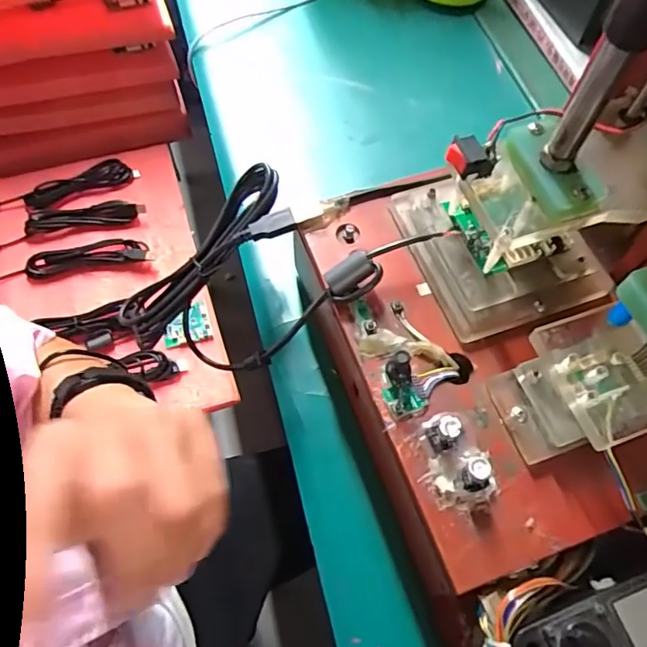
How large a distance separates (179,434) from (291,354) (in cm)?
20.1

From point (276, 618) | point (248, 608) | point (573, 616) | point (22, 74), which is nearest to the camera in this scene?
point (573, 616)

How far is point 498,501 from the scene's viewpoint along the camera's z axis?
27.5 cm

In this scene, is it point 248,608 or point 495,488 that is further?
point 248,608

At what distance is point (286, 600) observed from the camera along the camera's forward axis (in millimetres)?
1012

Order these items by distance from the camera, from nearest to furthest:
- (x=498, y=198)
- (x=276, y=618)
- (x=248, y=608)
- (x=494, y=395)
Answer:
(x=494, y=395)
(x=498, y=198)
(x=248, y=608)
(x=276, y=618)

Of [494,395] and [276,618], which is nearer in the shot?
[494,395]

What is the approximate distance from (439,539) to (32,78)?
2.515ft

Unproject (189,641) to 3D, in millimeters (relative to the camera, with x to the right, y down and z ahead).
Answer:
(-106, 252, 420)

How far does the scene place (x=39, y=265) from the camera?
70.6 centimetres

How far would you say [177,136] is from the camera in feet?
2.748

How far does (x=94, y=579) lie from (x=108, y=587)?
0.037 ft

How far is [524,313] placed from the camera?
0.319m

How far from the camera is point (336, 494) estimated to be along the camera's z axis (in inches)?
14.10

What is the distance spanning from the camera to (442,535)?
0.269 metres

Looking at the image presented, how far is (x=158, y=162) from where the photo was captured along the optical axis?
82.0 centimetres

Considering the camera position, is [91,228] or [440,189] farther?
[91,228]

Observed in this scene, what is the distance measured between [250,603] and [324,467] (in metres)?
0.246

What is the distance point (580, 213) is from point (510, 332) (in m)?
0.079

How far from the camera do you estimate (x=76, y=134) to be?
2.593 feet

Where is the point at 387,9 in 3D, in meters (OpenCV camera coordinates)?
(0.073, -0.360, 0.610)

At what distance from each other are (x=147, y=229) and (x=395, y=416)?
0.578 meters

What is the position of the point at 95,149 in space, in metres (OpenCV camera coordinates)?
(-0.351, -0.268, 0.818)
